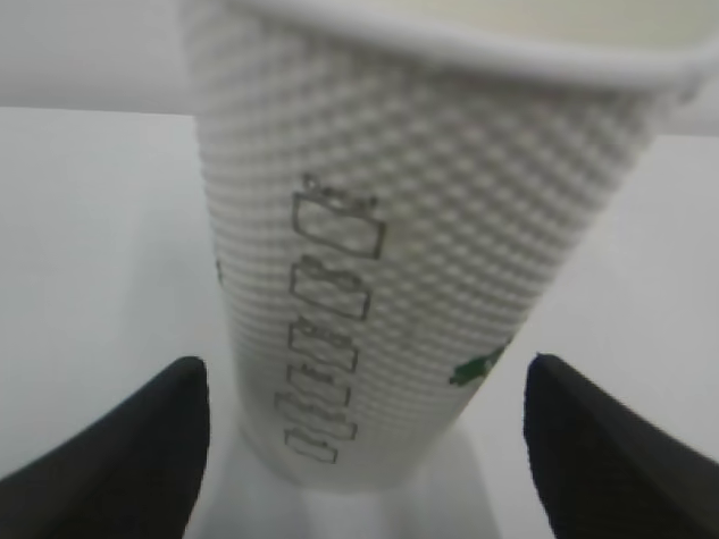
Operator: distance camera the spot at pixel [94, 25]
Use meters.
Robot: The depth is 0.248m.
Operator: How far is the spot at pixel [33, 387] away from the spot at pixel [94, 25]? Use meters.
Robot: Best guess: 0.175m.
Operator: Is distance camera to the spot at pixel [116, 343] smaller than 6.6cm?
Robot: No.
